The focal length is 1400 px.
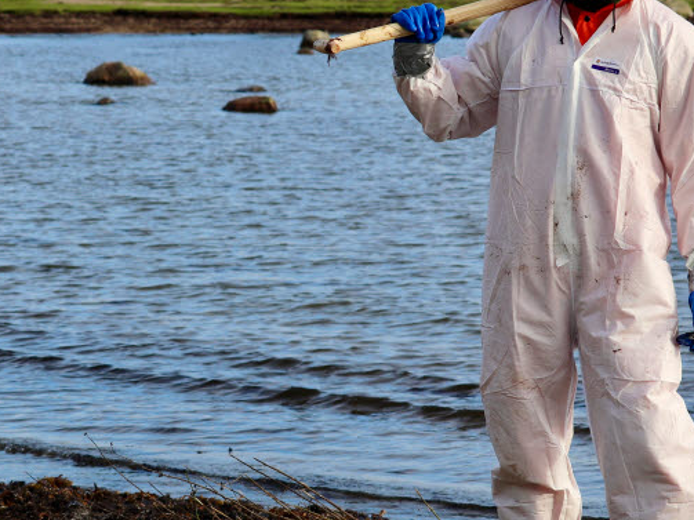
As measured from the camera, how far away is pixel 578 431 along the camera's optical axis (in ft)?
27.2

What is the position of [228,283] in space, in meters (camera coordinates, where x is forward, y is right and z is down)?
(12.75, -1.08, 0.21)

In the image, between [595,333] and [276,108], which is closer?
[595,333]

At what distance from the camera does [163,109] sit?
2966 cm

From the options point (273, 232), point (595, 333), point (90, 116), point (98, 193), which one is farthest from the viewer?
point (90, 116)

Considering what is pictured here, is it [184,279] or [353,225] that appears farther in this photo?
[353,225]

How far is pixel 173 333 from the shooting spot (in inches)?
425

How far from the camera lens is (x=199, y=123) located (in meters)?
27.1

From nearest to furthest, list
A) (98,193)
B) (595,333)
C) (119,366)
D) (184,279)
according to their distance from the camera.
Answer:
(595,333), (119,366), (184,279), (98,193)

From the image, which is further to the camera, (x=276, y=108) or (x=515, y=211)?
(x=276, y=108)

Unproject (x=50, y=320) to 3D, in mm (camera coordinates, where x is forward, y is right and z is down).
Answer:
(11172, -2388, 491)

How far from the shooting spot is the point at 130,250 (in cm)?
1445

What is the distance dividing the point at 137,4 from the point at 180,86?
30.6 m

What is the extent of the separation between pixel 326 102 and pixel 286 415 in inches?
915

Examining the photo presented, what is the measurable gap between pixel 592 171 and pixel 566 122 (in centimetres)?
16

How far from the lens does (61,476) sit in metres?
7.13

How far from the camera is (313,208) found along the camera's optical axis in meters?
17.2

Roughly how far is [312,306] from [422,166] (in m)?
10.0

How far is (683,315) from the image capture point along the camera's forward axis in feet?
37.6

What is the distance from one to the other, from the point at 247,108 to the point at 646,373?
25559 millimetres

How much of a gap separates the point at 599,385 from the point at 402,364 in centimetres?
577

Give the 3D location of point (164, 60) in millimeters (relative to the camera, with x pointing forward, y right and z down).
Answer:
(42731, -5580, -6143)

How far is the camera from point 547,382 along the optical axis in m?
4.19
